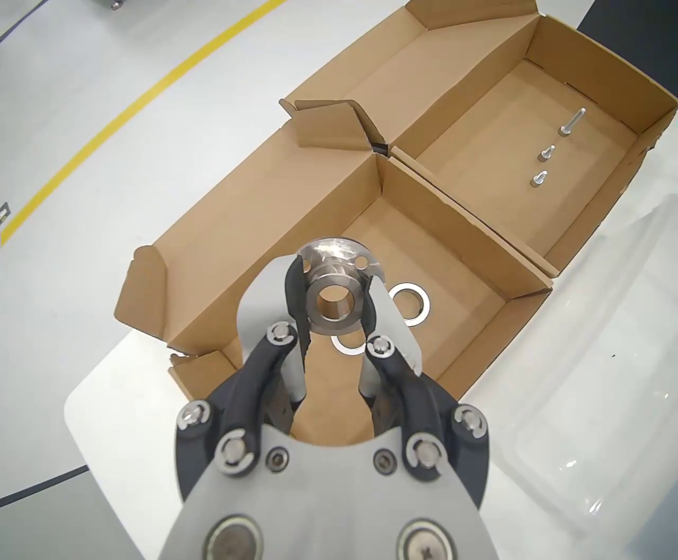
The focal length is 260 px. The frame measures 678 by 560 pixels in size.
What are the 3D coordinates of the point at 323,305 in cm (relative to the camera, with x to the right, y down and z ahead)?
(-0.4, 1.1, 13.8)

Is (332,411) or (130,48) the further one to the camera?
(130,48)

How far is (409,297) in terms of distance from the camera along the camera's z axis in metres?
0.30

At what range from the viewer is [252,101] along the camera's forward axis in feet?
4.25

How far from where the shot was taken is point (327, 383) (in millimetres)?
292

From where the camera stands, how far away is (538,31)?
1.020ft

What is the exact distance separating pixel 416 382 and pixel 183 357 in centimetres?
26.9

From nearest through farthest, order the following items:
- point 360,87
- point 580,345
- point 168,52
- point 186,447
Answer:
point 186,447
point 580,345
point 360,87
point 168,52

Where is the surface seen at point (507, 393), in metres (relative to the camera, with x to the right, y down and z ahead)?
(0.194, 0.119, 0.268)

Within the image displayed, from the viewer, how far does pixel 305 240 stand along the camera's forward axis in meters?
0.30

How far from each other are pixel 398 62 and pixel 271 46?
1427mm

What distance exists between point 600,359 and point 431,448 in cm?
34.8

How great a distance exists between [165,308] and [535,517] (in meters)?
0.48

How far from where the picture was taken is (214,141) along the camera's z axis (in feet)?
4.16

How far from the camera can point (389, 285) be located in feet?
1.01

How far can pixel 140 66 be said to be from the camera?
1.44 metres

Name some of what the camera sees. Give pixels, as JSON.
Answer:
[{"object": "metal flanged bushing", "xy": [333, 297]}]

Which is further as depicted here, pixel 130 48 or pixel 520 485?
pixel 130 48
